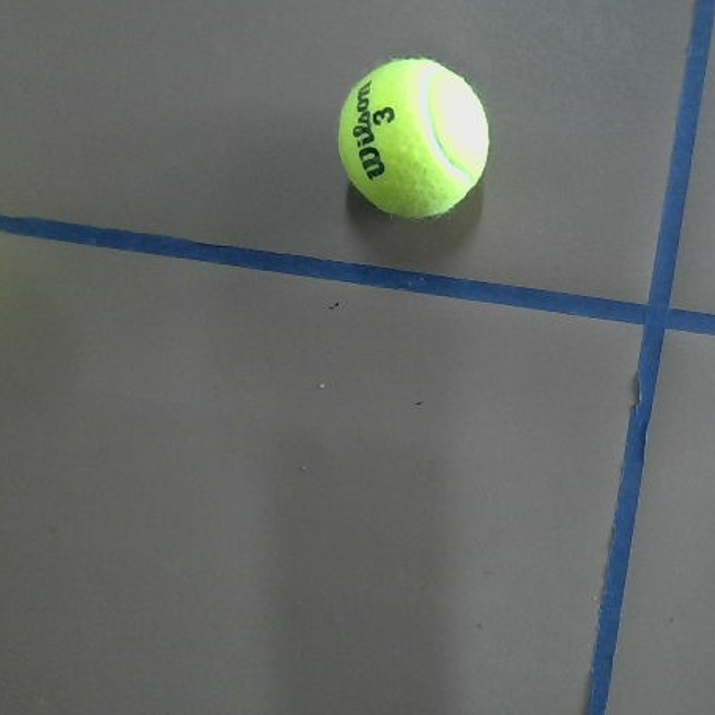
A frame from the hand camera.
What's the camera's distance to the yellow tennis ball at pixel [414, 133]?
The camera is separated from the yellow tennis ball at pixel [414, 133] by 29.7 centimeters.
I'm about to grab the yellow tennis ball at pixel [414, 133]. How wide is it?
For the yellow tennis ball at pixel [414, 133], the width is 6.4 centimeters.
